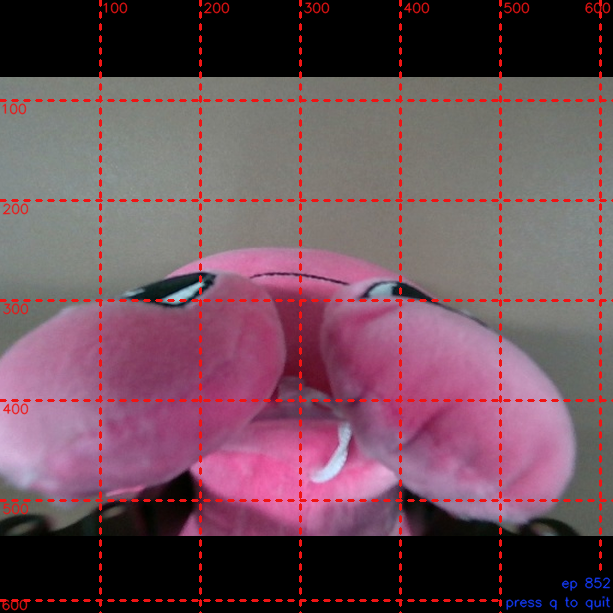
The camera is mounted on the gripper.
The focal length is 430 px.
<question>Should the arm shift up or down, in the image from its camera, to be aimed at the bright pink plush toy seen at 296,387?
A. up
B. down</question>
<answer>A.</answer>
